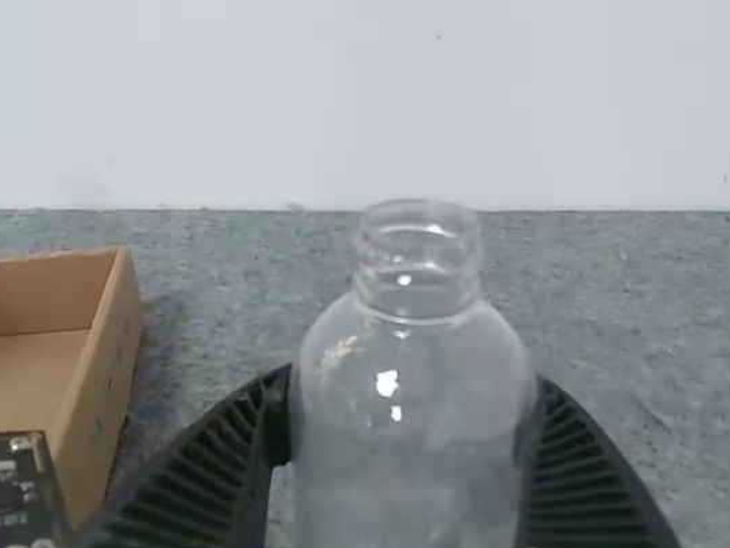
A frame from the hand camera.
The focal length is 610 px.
**Question:** How far is pixel <451, 6> from where the picture was taken? In millimeters, please. Just the number.
**Answer:** 392

**Question:** How far away does pixel <703, 526> sit from the point where this was shot? In millimeters, please. Just the number.
**Answer:** 253

**Question:** Work out how far pixel <684, 78> is from the camera's viewpoint. In millimeters, please. Just the number.
**Answer:** 416

**Question:** Work out how much farther pixel <267, 349> lies from the camera than pixel <177, 526> does. In millimeters, please. Just the number.
**Answer:** 256

**Question:** How much distance separates the camera from pixel <643, 354>? In millimeters, please. Just the number.
**Answer:** 336

